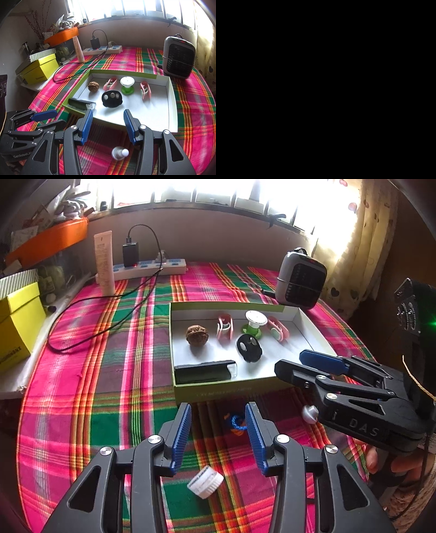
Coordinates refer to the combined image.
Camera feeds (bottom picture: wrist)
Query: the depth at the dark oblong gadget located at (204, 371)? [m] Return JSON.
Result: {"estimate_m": 0.171}
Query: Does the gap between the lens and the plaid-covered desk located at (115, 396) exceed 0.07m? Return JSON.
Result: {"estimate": true}
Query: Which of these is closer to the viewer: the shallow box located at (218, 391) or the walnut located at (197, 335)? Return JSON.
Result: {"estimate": "shallow box"}
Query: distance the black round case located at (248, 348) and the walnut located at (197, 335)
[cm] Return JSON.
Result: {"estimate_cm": 6.8}
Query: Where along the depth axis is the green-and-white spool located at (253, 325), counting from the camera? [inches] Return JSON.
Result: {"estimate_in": 9.6}
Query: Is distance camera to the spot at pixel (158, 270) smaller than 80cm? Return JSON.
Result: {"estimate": true}
